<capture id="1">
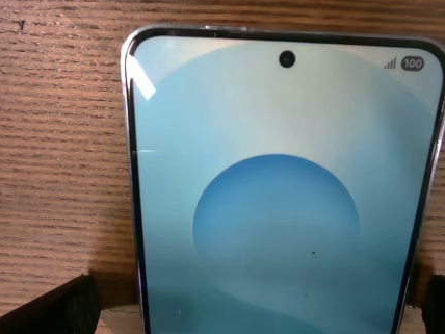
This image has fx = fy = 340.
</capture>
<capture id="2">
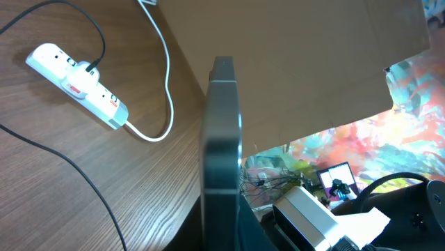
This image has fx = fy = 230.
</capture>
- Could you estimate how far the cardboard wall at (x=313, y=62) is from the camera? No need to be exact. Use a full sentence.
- The distance between the lens and the cardboard wall at (x=313, y=62) is 81 centimetres.
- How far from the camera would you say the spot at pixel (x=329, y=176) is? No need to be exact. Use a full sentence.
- Along the camera's viewing axis, the spot at pixel (x=329, y=176) is 228 centimetres out.
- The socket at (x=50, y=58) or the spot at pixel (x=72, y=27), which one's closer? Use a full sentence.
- Of the socket at (x=50, y=58) and the spot at pixel (x=72, y=27), the one nearer the lens is the socket at (x=50, y=58).
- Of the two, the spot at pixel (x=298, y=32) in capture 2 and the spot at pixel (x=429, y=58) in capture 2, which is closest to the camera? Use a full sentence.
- Comparing the spot at pixel (x=298, y=32) in capture 2 and the spot at pixel (x=429, y=58) in capture 2, the smaller distance from the camera belongs to the spot at pixel (x=298, y=32) in capture 2.
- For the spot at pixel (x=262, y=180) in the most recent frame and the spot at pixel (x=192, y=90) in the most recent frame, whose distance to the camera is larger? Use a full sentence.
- Given the spot at pixel (x=262, y=180) in the most recent frame and the spot at pixel (x=192, y=90) in the most recent frame, the farther one from the lens is the spot at pixel (x=262, y=180) in the most recent frame.
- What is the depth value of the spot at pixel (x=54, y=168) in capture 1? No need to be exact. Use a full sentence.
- The photo places the spot at pixel (x=54, y=168) in capture 1 at a depth of 9 centimetres.
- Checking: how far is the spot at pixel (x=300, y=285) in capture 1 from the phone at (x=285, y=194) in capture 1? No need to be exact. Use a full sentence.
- The spot at pixel (x=300, y=285) in capture 1 and the phone at (x=285, y=194) in capture 1 sit about 3 centimetres from each other.
